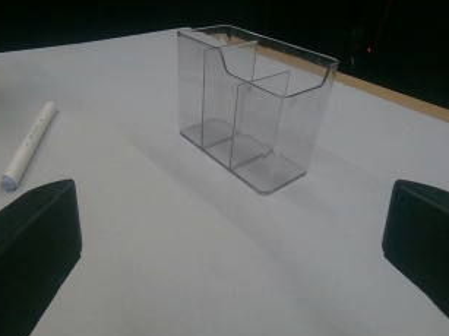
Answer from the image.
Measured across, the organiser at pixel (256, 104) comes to 13.0 centimeters.
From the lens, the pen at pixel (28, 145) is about 28.8 centimeters away.
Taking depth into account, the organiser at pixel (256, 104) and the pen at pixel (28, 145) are 20.7 centimeters apart.
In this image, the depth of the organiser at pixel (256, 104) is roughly 22.3 centimeters.
